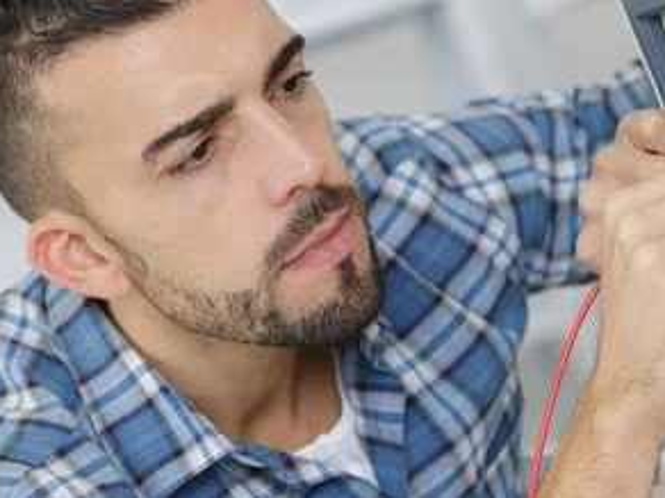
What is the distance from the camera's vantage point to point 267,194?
1195 millimetres

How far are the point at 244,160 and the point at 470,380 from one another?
335 mm

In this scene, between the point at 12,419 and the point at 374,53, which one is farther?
the point at 374,53

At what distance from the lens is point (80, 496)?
115 centimetres

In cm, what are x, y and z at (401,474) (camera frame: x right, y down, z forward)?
(6, 21, 131)

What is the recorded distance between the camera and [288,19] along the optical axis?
1.78 metres

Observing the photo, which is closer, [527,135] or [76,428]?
[76,428]

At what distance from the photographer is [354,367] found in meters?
1.36

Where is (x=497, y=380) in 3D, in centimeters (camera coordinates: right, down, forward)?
(16, 13, 138)

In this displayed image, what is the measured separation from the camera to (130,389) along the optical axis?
4.21 feet

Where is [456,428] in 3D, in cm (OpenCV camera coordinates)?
(12, 17, 134)

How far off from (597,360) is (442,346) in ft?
1.59

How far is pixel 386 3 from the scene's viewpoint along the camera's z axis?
5.94 feet

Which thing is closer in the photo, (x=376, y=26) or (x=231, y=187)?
(x=231, y=187)

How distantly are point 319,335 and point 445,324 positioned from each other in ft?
0.62

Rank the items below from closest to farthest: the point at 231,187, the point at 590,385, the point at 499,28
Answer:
the point at 590,385 < the point at 231,187 < the point at 499,28

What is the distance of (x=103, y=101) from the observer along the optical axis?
1205 mm

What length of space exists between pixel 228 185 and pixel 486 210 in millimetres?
324

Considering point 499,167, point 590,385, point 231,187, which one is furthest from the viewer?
point 499,167

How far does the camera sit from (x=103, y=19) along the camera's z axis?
1198mm

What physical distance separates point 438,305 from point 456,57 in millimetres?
578

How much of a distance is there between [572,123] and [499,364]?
261 millimetres

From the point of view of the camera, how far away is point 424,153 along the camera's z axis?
147 cm
